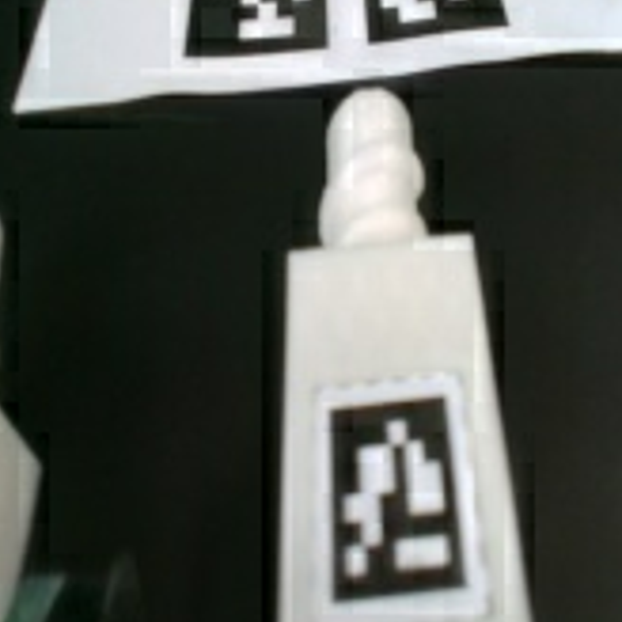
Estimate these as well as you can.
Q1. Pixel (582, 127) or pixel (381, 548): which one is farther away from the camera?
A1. Pixel (582, 127).

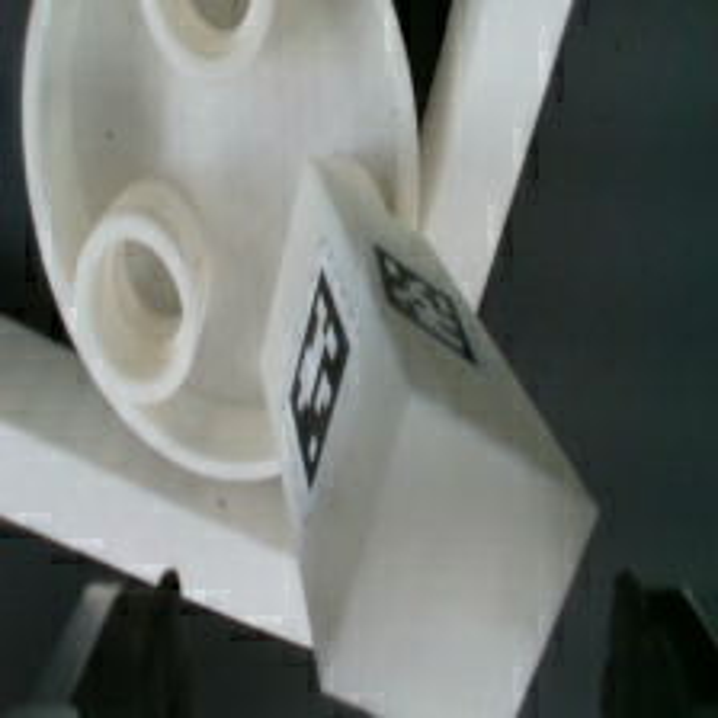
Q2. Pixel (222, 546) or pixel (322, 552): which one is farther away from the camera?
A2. Pixel (222, 546).

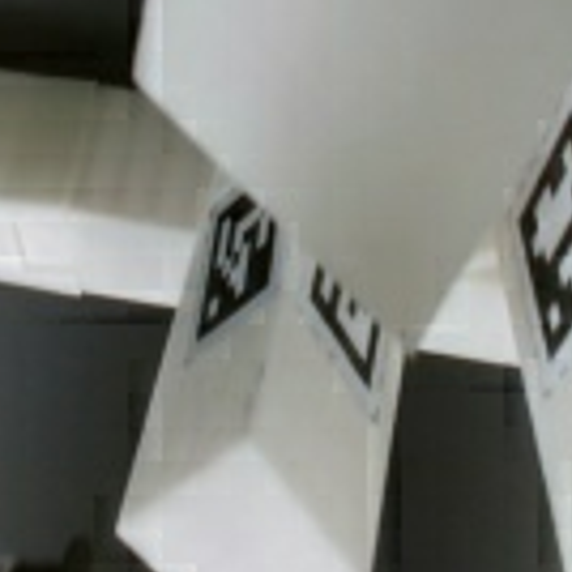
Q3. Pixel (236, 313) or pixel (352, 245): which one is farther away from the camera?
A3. Pixel (236, 313).

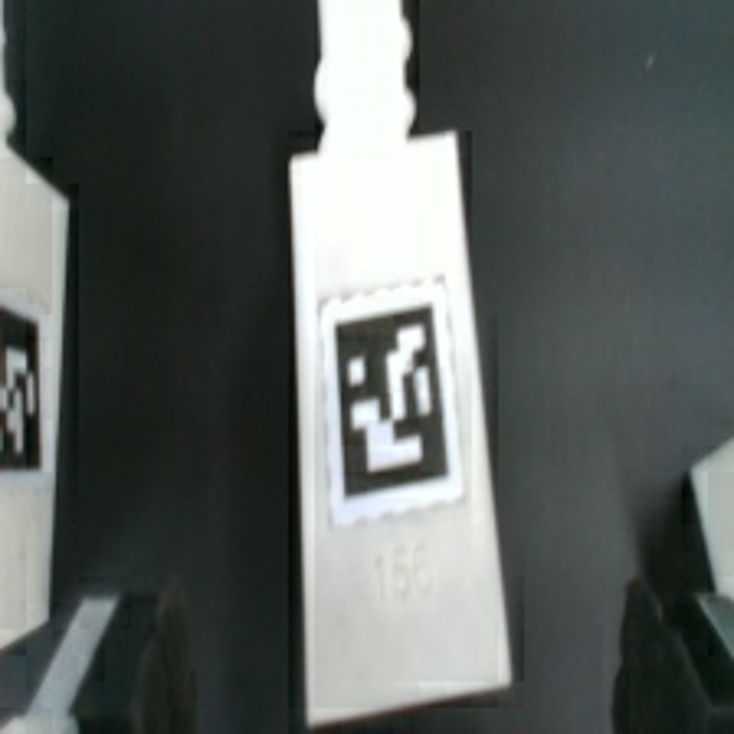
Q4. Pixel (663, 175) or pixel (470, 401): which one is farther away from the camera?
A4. Pixel (663, 175).

